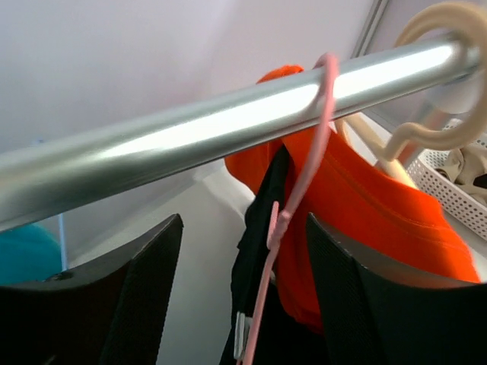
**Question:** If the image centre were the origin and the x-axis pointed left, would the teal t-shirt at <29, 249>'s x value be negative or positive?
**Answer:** Positive.

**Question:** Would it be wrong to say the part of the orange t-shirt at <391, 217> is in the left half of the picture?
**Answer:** Yes.

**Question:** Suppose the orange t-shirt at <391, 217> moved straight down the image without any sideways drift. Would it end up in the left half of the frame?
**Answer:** No.

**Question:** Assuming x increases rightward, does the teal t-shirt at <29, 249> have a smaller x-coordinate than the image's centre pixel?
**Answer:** Yes.

